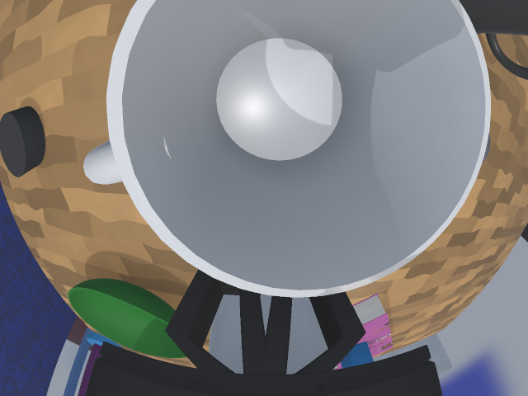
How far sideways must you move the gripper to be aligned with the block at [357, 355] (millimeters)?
Right by 126 mm
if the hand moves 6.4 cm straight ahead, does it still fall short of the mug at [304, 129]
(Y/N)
N
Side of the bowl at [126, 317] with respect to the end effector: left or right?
Left
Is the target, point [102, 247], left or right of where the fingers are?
Left
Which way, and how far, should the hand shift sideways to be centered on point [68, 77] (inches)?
Left by 5 in
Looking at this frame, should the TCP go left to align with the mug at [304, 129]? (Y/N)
N
